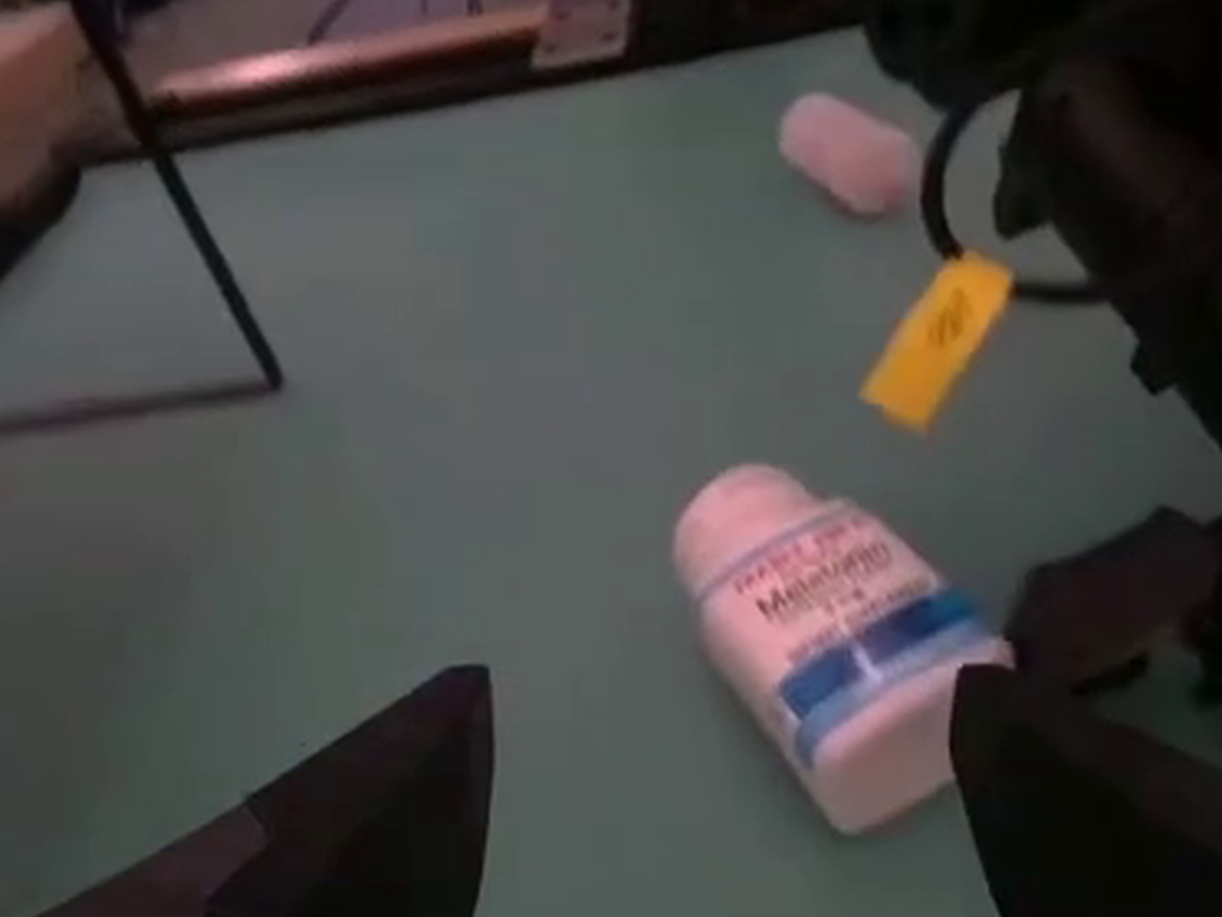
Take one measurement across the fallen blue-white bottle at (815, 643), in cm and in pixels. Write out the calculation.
Physical size ≈ 5.1 cm
Endpoints: (741, 696), (928, 563)
Apparent size = sqrt((928 - 741)^2 + (696 - 563)^2) = 229 px
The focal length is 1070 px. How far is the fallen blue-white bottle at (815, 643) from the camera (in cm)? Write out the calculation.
Distance = focal length * physical size / apparent size = 1070 * 5.1 / 229 = 23.8 cm
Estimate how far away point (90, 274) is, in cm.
52.5
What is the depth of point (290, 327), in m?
0.447
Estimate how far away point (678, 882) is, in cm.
23.4
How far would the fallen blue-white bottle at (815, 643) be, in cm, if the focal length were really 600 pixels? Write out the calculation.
Distance = focal length * physical size / apparent size = 600 * 5.1 / 229 = 13.4 cm
